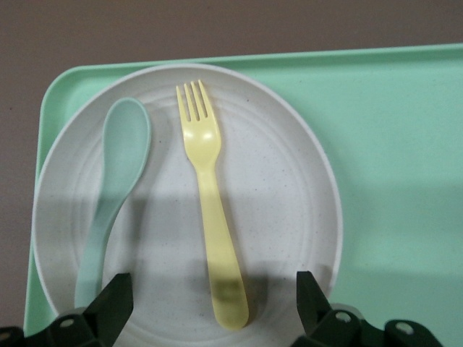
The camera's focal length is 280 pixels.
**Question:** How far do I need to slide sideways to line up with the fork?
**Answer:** left: 0.004 m

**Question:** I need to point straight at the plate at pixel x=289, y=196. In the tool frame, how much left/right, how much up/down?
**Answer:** right: 0.047 m / up: 0.044 m

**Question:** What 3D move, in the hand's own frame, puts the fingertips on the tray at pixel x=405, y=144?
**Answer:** right: 0.122 m / up: 0.077 m / forward: 0.023 m

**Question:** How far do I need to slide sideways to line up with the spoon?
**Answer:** left: 0.063 m

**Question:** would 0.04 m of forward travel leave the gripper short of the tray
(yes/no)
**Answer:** no

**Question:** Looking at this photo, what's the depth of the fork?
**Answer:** 0.177 m

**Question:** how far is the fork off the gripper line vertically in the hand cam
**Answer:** up: 0.036 m

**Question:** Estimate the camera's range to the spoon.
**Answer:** 0.177 m

